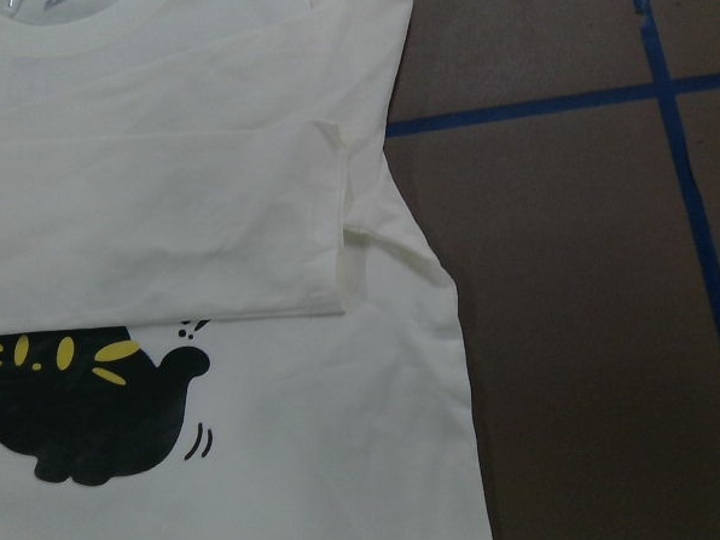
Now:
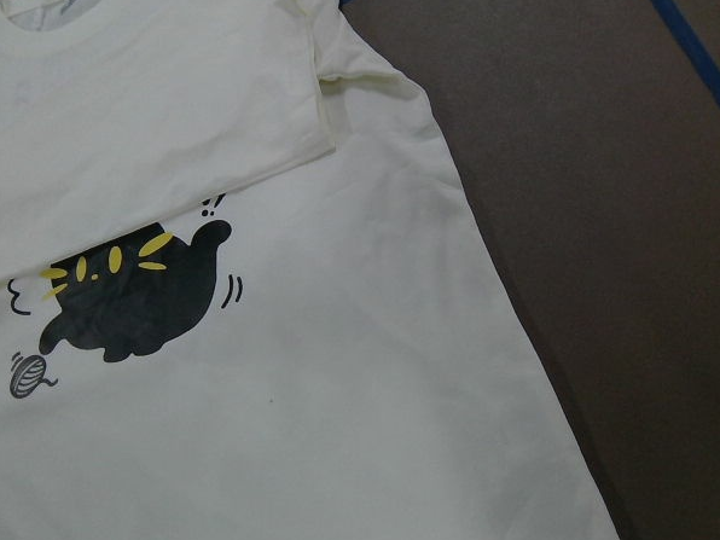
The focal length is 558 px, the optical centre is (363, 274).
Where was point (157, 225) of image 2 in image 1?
[123, 329]
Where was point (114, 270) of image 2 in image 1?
[61, 365]
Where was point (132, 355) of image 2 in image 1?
[70, 480]
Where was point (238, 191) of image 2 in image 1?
[226, 322]
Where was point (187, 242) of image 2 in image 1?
[156, 362]
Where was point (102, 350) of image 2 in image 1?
[33, 460]
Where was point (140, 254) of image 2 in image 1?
[97, 357]
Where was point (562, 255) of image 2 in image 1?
[551, 515]
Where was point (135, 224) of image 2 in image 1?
[98, 322]
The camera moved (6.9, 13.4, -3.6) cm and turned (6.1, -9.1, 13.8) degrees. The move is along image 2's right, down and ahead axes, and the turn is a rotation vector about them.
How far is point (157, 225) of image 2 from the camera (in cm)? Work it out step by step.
In image 1: (123, 329)
Lens distortion: small
With the camera's turn undone = (123, 329) rotated by (-6.1, 9.1, -13.8) degrees = (244, 429)
Parallax in y = 429 - 225 = 204 px
Pixels from centre = 429 - 274 = 155 px
Depth = (focal length * move down - pixels from centre * move ahead) / parallax = (558 * 13.4 - 155 * (-3.6)) / 204 = (7477.2 - (-558)) / 204 = 8035.2 / 204 = 39.4 cm
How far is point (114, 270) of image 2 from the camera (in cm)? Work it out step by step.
In image 1: (61, 365)
Lens distortion: small
With the camera's turn undone = (61, 365) rotated by (-6.1, 9.1, -13.8) degrees = (195, 476)
Parallax in y = 476 - 270 = 206 px
Pixels from centre = 476 - 274 = 202 px
Depth = (focal length * move down - pixels from centre * move ahead) / parallax = (558 * 13.4 - 202 * (-3.6)) / 206 = (7477.2 - (-727.2)) / 206 = 8204.4 / 206 = 39.8 cm
